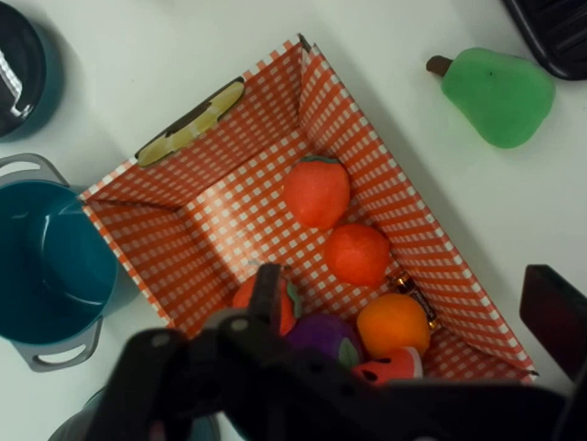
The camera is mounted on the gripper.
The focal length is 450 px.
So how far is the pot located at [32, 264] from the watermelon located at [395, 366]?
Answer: ~30.0 centimeters
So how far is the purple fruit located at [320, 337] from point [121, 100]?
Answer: ~25.2 centimeters
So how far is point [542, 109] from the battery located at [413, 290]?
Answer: ~16.4 centimeters
